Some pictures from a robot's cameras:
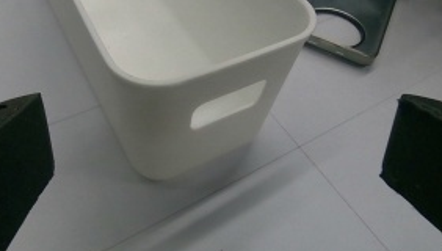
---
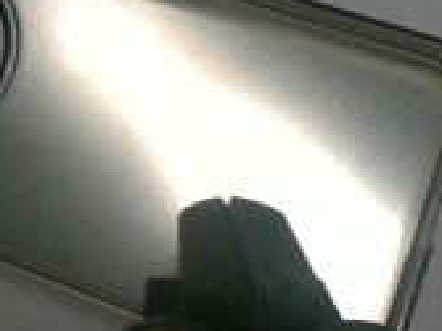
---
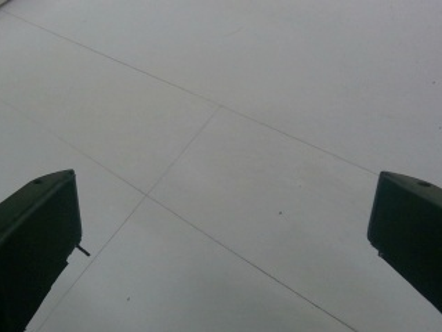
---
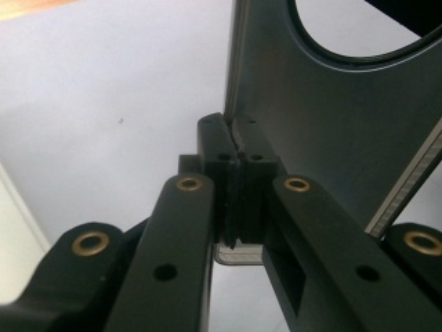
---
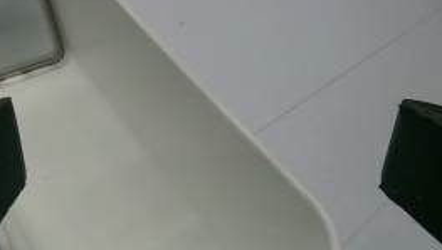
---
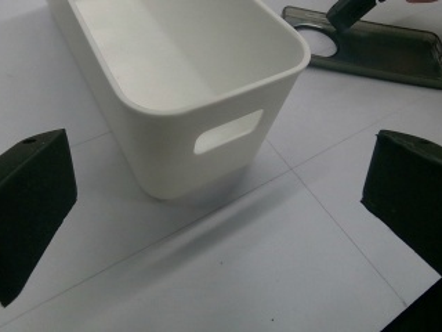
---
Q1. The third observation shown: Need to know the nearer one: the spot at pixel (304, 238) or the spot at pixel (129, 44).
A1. The spot at pixel (304, 238) is nearer.

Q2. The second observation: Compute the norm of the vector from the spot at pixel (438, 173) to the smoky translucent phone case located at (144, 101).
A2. Just about 2.7 inches.

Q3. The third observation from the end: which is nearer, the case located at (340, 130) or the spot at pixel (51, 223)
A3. That would be the case located at (340, 130).

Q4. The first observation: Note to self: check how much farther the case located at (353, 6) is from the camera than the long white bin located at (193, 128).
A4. That's about 6.6 inches.

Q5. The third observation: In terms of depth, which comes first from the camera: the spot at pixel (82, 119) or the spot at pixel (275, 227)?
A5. The spot at pixel (275, 227), by the look of it.

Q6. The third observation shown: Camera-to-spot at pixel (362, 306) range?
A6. I'd say 6.5 inches.

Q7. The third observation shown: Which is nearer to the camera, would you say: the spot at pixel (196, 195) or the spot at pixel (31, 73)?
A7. The spot at pixel (196, 195) is closer to the camera.

